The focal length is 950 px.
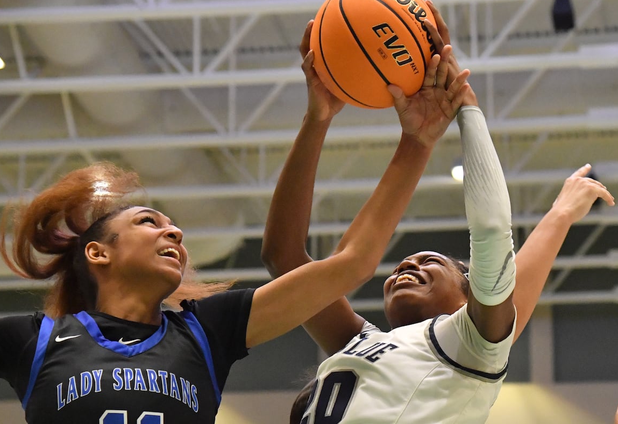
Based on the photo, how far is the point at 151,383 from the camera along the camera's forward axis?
2259 millimetres

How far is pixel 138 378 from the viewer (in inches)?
88.9

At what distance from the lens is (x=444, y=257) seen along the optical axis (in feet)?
9.79

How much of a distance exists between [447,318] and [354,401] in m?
0.33

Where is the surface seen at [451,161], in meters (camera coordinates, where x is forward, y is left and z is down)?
(11.21, -1.68, -0.60)

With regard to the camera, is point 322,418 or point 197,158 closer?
point 322,418

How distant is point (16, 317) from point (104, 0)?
7.37m

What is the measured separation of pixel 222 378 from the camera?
2463 millimetres

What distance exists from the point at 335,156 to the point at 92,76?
408 centimetres

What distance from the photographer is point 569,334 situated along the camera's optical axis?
42.8 feet

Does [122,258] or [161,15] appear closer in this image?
[122,258]

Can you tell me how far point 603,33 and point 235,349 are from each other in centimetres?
875

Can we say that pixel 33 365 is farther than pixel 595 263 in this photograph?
No

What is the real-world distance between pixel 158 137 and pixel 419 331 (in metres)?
6.80

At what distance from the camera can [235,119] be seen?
953 cm

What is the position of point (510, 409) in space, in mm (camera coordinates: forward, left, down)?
(12650, -2679, 2622)

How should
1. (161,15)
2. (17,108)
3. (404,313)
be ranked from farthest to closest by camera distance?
(17,108) > (161,15) > (404,313)

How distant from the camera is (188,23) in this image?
9.91 m

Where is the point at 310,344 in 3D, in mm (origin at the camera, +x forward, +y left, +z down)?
(13428, -15, 1882)

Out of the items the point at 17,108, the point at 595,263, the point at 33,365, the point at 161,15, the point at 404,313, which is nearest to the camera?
the point at 33,365

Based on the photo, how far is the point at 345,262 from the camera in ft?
7.93

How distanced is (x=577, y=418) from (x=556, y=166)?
3.41 meters

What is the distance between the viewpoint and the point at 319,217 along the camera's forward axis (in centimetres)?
1308
